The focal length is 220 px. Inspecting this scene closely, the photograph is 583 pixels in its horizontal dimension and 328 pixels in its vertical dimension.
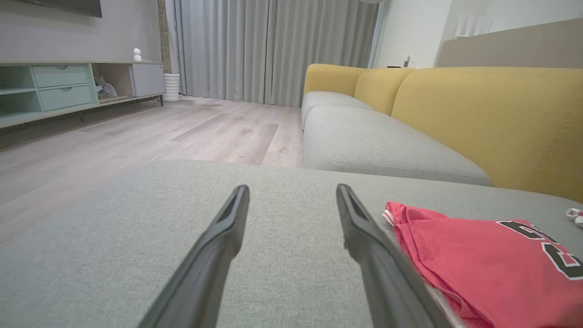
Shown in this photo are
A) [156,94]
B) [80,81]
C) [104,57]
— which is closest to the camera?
[80,81]

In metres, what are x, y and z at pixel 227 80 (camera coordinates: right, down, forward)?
(-0.993, -1.457, 3.479)

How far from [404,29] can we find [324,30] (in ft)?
4.299

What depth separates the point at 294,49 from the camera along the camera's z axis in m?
3.274

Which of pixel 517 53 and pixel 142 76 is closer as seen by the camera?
pixel 517 53

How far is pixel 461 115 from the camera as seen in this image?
89.5 centimetres

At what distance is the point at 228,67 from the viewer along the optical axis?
340.0 cm

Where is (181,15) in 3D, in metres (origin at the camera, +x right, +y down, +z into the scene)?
(-1.587, -2.287, 3.136)

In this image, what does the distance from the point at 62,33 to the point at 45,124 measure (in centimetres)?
74.1

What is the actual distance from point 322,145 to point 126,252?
0.648 m

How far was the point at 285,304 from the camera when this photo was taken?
0.636 feet

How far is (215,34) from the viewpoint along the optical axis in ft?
10.604

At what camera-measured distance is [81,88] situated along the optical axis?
1588mm

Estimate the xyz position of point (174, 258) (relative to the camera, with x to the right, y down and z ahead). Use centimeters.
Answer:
(-12.0, 8.7, 22.5)

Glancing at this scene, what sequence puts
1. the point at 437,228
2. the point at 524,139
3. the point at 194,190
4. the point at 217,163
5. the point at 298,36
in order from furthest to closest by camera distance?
the point at 298,36 → the point at 524,139 → the point at 217,163 → the point at 194,190 → the point at 437,228

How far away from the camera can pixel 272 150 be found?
1633mm

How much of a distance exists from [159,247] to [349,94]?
9.064 ft

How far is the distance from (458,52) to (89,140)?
8.215 feet

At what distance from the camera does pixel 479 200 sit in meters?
0.399

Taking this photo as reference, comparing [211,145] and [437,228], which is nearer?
[437,228]

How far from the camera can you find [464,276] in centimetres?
20.0

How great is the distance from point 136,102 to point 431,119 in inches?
122.92

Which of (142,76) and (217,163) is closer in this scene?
(217,163)
